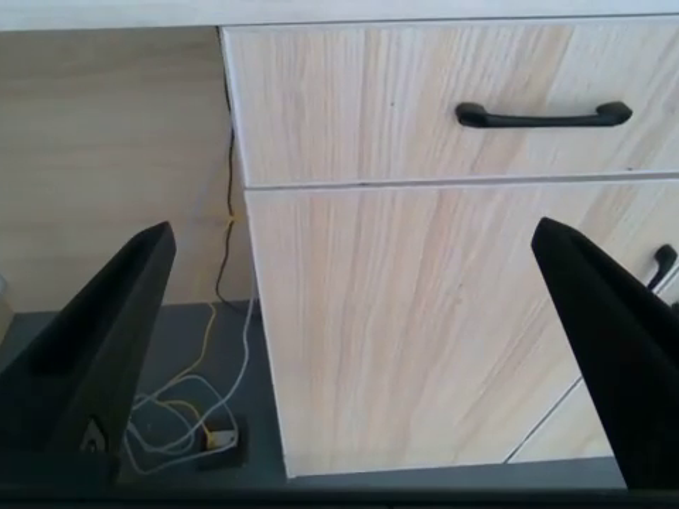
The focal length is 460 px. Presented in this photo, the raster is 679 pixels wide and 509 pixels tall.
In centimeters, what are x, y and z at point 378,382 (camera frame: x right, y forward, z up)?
(5.7, 68.7, -19.0)

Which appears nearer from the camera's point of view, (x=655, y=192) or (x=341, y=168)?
(x=341, y=168)

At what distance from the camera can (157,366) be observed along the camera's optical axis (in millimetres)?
1160

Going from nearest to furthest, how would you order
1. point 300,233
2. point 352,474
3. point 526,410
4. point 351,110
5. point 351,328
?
point 351,110
point 300,233
point 351,328
point 526,410
point 352,474

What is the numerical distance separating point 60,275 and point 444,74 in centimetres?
114.1

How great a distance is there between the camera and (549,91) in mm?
359

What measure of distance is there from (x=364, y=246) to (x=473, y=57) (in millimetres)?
214

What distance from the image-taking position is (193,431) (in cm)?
107.3

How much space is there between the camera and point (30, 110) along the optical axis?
0.809m

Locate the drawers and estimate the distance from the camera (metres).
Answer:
[538, 115], 0.377 metres

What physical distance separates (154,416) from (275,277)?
793 millimetres

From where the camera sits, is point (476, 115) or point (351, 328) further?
point (351, 328)

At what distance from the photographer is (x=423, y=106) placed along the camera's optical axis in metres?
0.354

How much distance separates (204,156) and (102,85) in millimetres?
214

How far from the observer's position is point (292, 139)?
0.361 metres

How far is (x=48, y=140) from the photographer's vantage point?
0.855 meters

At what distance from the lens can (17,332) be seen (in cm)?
118.5

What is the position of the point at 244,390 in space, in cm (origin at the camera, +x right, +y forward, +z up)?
(-23.8, 113.8, -33.9)
